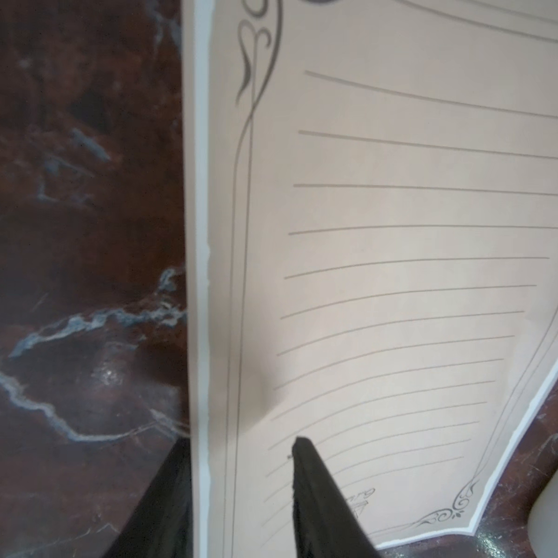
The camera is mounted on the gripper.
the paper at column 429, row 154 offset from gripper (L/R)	right by 6 cm
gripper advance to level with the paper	4 cm
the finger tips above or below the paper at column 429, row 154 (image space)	below
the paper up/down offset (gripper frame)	up by 8 cm
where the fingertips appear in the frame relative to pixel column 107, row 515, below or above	above
